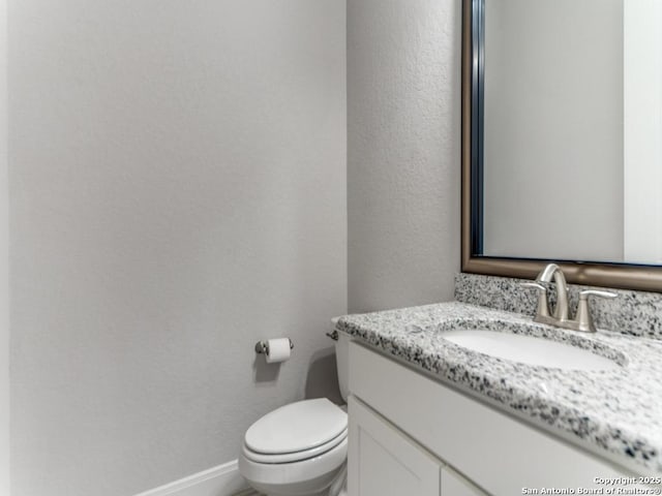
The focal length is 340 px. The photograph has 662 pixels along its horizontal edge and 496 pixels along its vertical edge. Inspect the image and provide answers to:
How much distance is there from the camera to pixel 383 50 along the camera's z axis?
156cm

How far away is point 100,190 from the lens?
1.27 m

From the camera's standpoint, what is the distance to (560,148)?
3.19 feet

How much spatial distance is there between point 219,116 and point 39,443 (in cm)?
139

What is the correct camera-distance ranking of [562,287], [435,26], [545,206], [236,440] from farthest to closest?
[236,440] → [435,26] → [545,206] → [562,287]

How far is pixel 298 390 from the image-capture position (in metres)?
1.70

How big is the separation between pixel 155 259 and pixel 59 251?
1.00ft

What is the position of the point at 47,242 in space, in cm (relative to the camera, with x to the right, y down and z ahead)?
(-98, -2, 119)

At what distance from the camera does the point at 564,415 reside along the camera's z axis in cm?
44

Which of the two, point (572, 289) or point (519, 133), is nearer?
point (572, 289)

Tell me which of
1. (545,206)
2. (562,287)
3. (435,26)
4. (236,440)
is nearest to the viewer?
(562,287)

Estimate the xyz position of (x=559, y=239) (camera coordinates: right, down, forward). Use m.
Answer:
(0.64, -0.02, 0.97)

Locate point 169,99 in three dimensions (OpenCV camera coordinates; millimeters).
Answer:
(-655, -601, 1388)

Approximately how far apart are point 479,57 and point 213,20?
1105 millimetres

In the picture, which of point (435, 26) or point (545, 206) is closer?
point (545, 206)

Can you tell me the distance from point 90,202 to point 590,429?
4.93 feet

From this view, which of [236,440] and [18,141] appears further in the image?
[236,440]

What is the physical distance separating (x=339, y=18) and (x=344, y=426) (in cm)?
194

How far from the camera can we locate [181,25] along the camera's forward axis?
1411mm

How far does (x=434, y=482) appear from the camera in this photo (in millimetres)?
629

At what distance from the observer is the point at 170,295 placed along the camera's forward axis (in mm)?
1392

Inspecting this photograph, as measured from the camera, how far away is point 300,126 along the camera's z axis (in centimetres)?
169

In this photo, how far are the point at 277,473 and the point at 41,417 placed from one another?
0.84m
